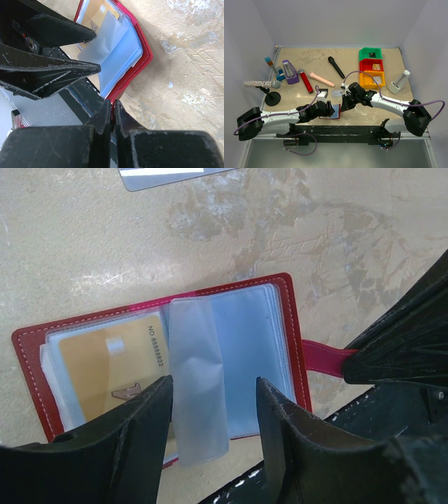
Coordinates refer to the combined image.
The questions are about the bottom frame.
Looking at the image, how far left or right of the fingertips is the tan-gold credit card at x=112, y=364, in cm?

It's 5.6 cm to the left.

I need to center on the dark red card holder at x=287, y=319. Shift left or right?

Easy: right.

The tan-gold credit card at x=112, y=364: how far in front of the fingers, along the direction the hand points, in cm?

About 1.0 cm along the axis.

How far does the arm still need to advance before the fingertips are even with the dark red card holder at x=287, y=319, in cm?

It's 3.4 cm.

